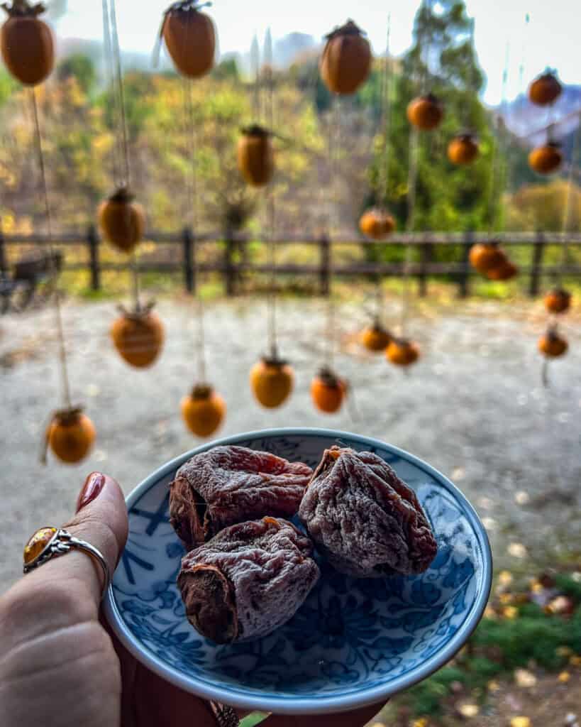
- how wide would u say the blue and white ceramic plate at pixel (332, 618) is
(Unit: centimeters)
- 12.7 centimeters
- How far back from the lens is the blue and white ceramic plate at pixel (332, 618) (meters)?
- 0.298 meters
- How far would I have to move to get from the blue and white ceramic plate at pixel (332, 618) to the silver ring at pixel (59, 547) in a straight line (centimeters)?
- 9.4 centimeters
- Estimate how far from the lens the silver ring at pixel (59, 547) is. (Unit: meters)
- 0.289 meters
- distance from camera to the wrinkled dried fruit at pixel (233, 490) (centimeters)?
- 30.8 centimeters
